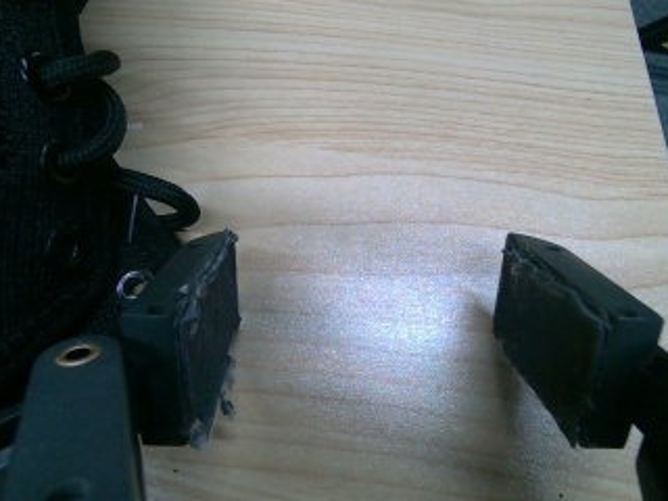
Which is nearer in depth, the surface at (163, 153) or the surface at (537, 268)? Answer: surface at (537, 268)
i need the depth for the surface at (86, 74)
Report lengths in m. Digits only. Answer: 0.094
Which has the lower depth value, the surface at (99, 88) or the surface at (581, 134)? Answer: surface at (99, 88)
